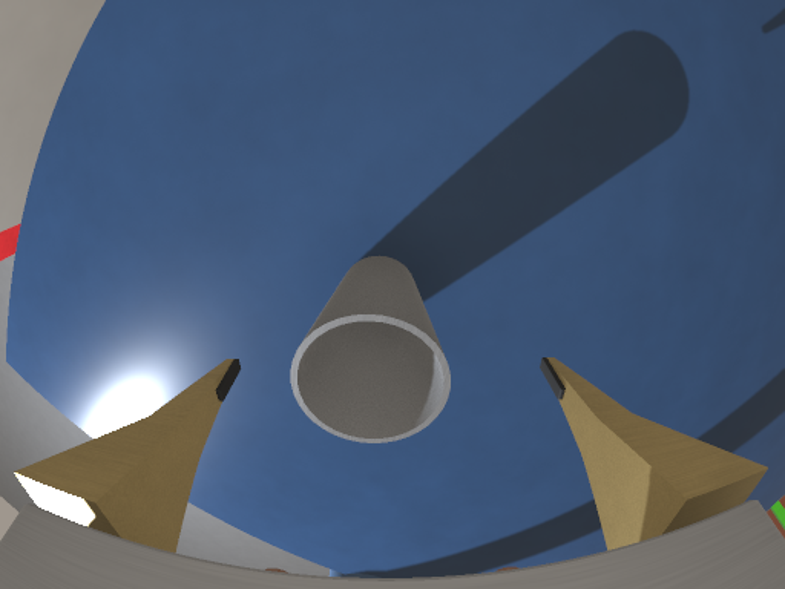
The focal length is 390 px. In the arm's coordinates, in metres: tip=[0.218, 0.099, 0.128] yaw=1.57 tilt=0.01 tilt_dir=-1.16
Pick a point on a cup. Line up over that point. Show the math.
Cup: pixel (371, 359)
Going straight down, the gripper lands at: (391, 323)
Offset right in the picture ≈ -0.012 m
Offset up in the picture ≈ -0.055 m
Picture right, in the arm's axes = (cos(yaw), sin(yaw)) = (cos(1.57), sin(1.57)) = (0.001, 1.000)
Picture up, in the arm's axes = (-sin(yaw), cos(yaw)) = (-1.000, 0.001)
Move = offset right × picture right + offset up × picture up = -0.012 × (0.001, 1.000) + (-0.055) × (-1.000, 0.001) = (0.055, -0.012) m
Target = tip + move = (0.218, 0.099) + (0.055, -0.012) = (0.273, 0.087) m
Length of the move = √(0.055² + (-0.012)²) = 0.056 m
Lined up to begin with (within 0.02 m)? 0.056 ≥ 0.02, so no
